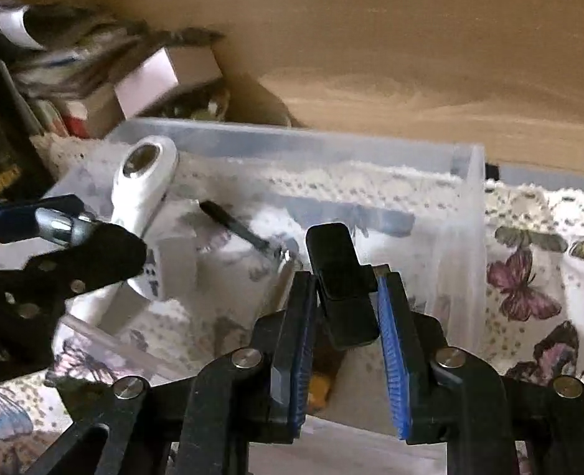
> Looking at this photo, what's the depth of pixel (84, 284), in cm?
Somewhere near 12.5 centimetres.
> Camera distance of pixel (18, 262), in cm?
I'd estimate 19.4 centimetres.
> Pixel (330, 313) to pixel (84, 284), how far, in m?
I get 0.088 metres.
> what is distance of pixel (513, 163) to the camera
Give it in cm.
30.1 centimetres or so.
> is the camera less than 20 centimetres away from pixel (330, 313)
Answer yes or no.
yes
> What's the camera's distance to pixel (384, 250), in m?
I'd estimate 0.246 metres.
